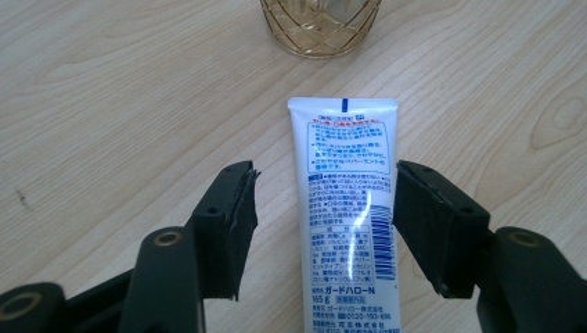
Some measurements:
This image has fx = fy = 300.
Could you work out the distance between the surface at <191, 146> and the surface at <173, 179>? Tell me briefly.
Roughly 2.2 cm in a straight line.

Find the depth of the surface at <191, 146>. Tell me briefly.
Around 17.5 cm.

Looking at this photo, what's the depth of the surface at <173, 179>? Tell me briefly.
17.0 cm or so.

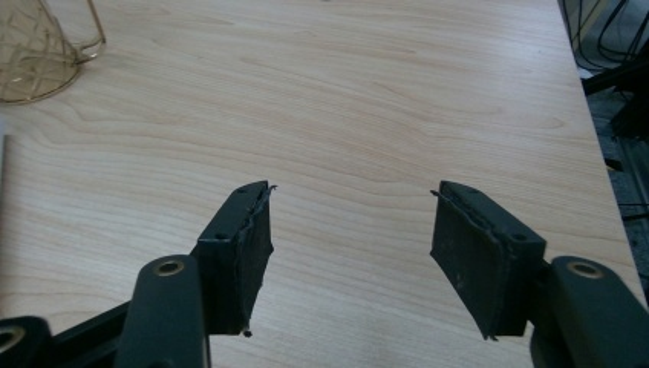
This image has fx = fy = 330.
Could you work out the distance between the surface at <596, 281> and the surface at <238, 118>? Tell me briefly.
Roughly 21.8 cm in a straight line.

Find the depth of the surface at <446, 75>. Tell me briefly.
Around 27.2 cm.

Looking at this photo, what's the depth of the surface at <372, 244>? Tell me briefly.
17.6 cm or so.

